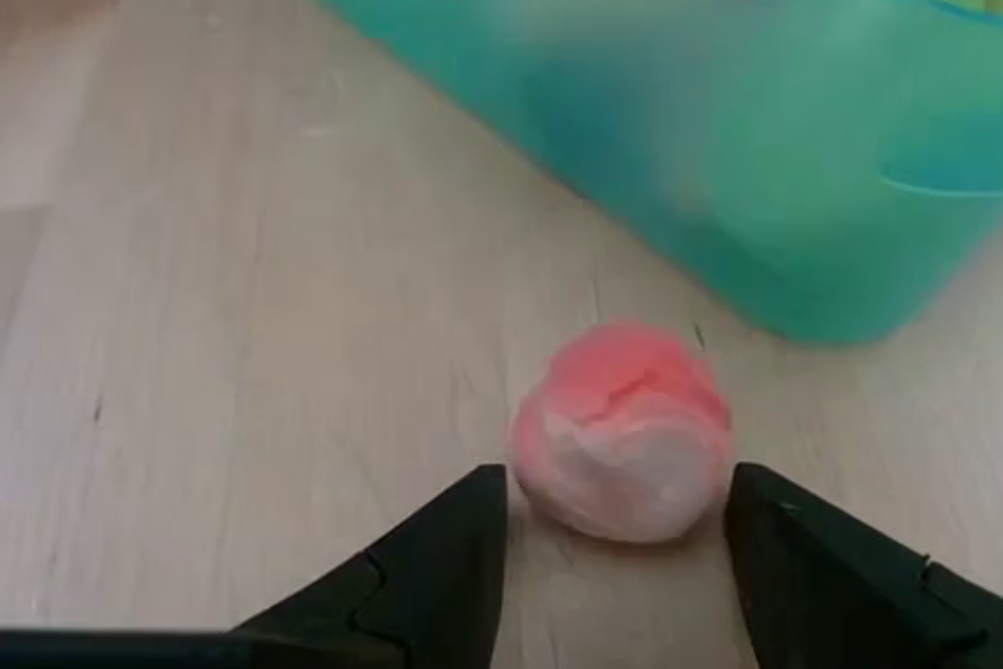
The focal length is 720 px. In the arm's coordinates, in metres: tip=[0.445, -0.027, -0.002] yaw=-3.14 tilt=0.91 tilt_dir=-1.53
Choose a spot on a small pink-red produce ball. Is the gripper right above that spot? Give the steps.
Small pink-red produce ball: at (622, 447)
Going straight down, the gripper lands at: (610, 501)
Gap right in the image ≈ 0.002 m
Gap up in the image ≈ 0.001 m
Image right, in the arm's axes = (cos(yaw), sin(yaw)) = (cos(-3.14), sin(-3.14)) = (-1.000, -0.002)
Image up, in the arm's axes = (-sin(yaw), cos(yaw)) = (0.002, -1.000)
Move = gap right × image right + gap up × image up = 0.002 × (-1.000, -0.002) + 0.001 × (0.002, -1.000) = (-0.002, -0.001) m
New position = tip + move = (0.445, -0.027) + (-0.002, -0.001) = (0.443, -0.028) m
Length of the move = √((-0.002)² + (-0.001)²) = 0.002 m
Lined up (within 0.02 m)? 0.002 < 0.02, so yes
